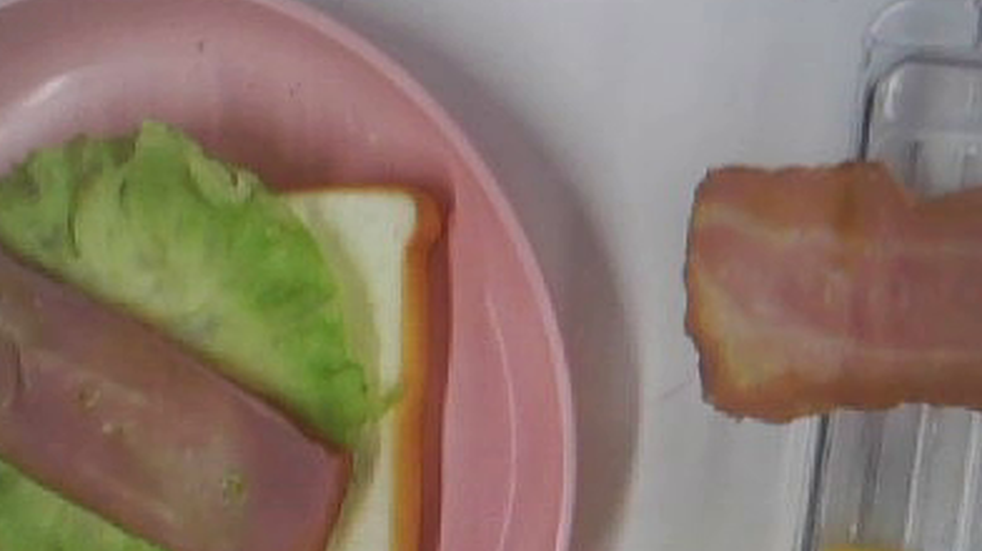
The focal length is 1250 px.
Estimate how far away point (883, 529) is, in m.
0.292
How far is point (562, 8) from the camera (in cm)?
29.2
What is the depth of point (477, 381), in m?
0.298
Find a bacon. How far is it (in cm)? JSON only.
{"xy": [845, 289], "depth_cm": 22.7}
